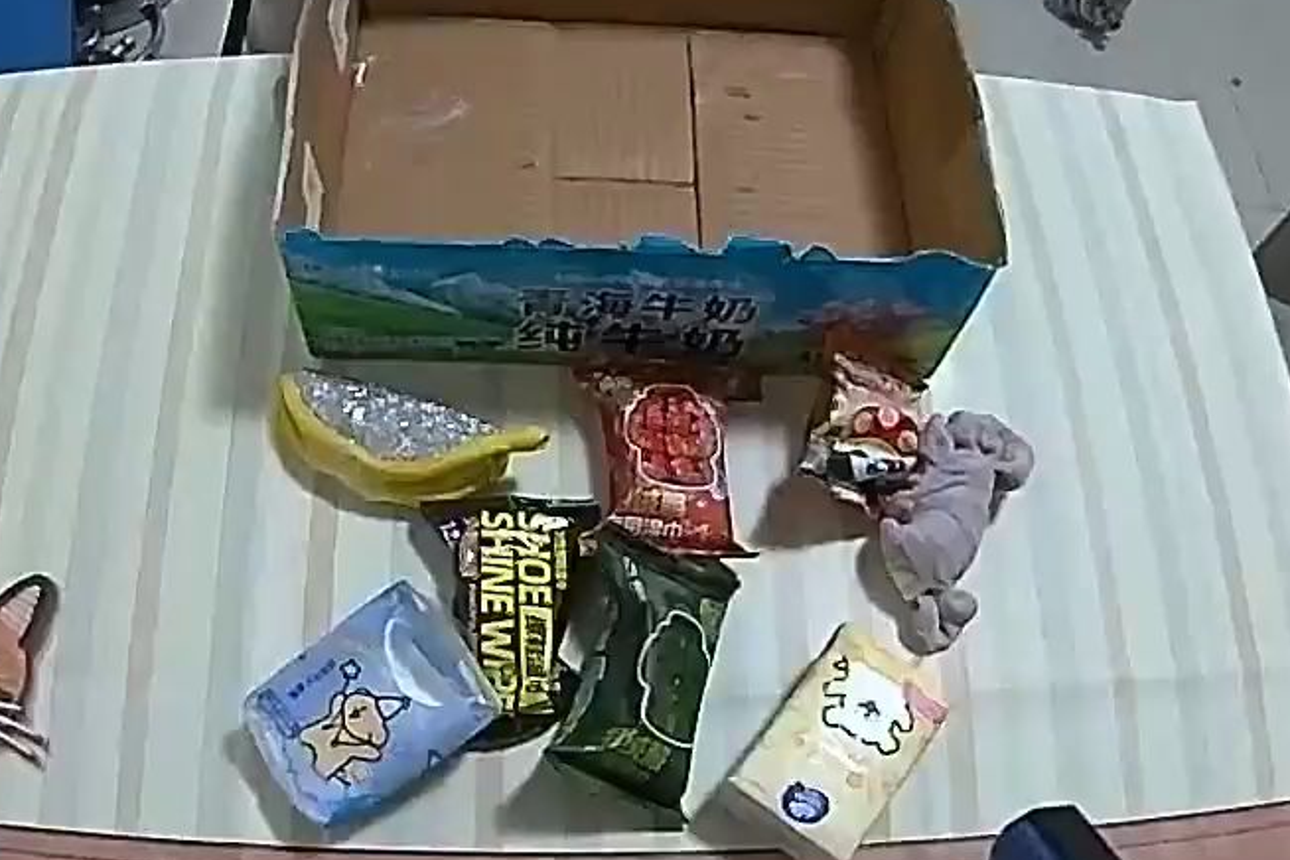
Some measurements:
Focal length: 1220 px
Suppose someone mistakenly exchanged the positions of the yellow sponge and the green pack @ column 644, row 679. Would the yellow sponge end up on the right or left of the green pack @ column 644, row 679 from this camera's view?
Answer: right
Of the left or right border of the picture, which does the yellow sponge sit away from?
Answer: right
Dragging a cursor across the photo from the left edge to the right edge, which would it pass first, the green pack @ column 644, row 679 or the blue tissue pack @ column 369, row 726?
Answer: the blue tissue pack
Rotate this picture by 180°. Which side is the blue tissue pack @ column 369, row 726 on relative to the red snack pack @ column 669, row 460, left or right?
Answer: right
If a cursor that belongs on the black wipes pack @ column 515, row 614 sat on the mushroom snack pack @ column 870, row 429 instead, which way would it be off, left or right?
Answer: right
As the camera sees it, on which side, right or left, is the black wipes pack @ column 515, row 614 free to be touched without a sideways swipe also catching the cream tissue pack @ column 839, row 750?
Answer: left
